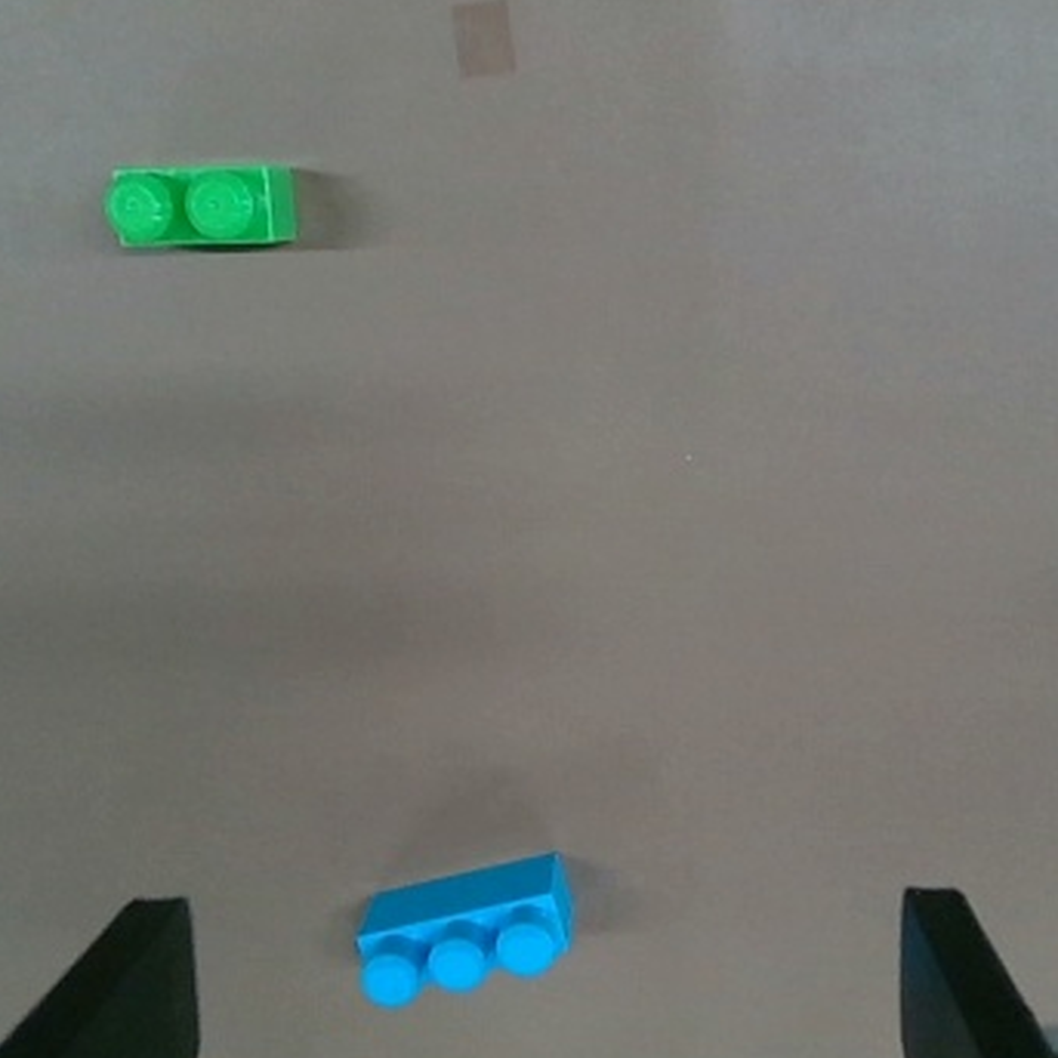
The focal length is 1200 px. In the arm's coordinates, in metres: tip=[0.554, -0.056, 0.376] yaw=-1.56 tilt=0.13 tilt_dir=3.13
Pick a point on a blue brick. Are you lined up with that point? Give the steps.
Blue brick: at (445, 929)
Going straight down, the gripper lands at: (608, 416)
Error right in the image ≈ -0.080 m
Error up in the image ≈ -0.232 m
Image right, in the arm's axes = (cos(yaw), sin(yaw)) = (cos(-1.56), sin(-1.56)) = (0.011, -1.000)
Image up, in the arm's axes = (-sin(yaw), cos(yaw)) = (1.000, 0.011)
Move = error right × image right + error up × image up = -0.080 × (0.011, -1.000) + (-0.232) × (1.000, 0.011) = (-0.233, 0.077) m
New position = tip + move = (0.554, -0.056) + (-0.233, 0.077) = (0.321, 0.021) m
Distance to move = √((-0.233)² + 0.077²) = 0.245 m
Lined up (within 0.02 m)? 0.245 ≥ 0.02, so no
